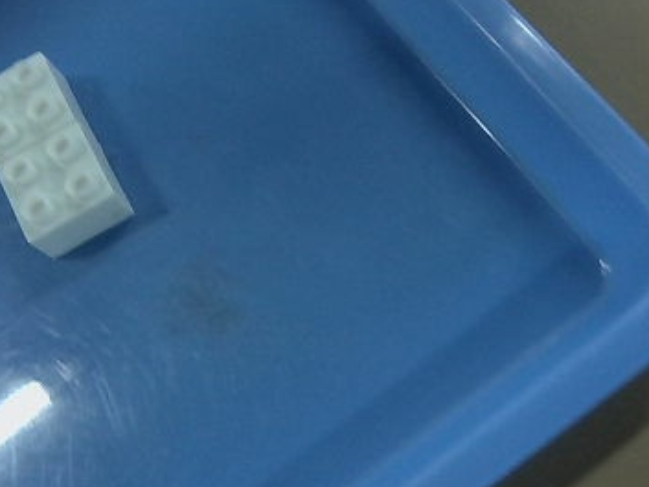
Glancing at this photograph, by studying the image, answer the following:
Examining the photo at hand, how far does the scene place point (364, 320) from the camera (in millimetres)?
283

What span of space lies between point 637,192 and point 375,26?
0.354ft

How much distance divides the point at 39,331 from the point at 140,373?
0.039 m

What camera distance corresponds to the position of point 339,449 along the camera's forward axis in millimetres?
278

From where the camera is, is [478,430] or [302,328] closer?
[478,430]

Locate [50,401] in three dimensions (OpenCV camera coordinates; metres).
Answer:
(-0.093, 0.054, 0.294)

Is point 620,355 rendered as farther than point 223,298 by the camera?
No

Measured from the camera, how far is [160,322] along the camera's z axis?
0.961 feet

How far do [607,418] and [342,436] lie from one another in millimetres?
85

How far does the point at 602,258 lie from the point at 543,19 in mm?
84

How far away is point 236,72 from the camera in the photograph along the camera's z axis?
0.301 m

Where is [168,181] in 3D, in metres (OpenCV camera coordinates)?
(-0.054, -0.022, 0.299)

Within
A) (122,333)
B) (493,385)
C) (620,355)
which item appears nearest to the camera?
(620,355)

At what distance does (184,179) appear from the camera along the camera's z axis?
299 millimetres

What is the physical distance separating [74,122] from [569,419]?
185mm

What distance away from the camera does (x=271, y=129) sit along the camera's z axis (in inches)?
11.68

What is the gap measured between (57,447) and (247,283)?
0.275 feet

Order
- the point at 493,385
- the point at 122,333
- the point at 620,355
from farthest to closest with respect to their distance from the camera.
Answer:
the point at 122,333 > the point at 493,385 > the point at 620,355

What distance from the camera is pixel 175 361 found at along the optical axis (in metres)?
0.290

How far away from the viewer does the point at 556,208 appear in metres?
0.279

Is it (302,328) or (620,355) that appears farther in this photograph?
(302,328)

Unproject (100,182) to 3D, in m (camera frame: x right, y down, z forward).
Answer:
(-0.074, -0.020, 0.286)

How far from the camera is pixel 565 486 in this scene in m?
0.270
